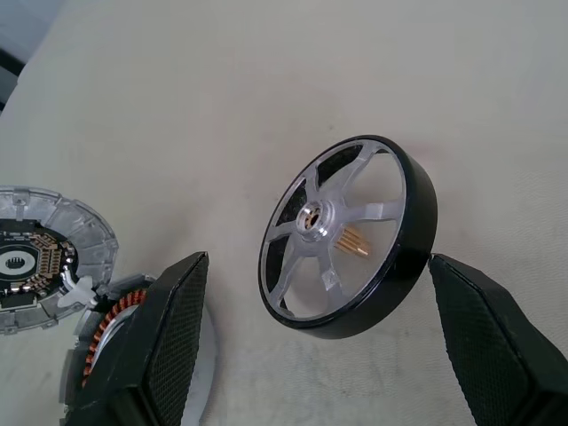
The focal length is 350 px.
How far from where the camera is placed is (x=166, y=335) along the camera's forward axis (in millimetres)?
69

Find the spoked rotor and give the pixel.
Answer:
(348, 238)

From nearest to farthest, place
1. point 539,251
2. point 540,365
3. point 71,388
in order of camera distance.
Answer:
point 540,365 < point 539,251 < point 71,388

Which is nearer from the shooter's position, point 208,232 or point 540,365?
point 540,365

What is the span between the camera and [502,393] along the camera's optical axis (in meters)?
0.07

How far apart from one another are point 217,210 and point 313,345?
0.324ft

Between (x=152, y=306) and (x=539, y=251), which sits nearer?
(x=152, y=306)

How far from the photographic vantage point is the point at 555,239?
117mm

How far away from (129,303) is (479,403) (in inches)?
6.92

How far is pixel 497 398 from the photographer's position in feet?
0.23

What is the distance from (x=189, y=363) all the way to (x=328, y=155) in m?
0.09

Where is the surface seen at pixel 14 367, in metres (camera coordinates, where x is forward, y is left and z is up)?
(0.278, 0.213, -0.126)

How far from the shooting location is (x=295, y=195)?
149 millimetres

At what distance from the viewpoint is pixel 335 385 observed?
0.469 feet

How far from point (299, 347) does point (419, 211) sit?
0.09m

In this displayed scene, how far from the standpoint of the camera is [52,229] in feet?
0.56

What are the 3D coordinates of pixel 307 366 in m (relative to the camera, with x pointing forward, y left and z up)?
(0.153, -0.013, -0.068)

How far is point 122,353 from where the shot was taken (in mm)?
64
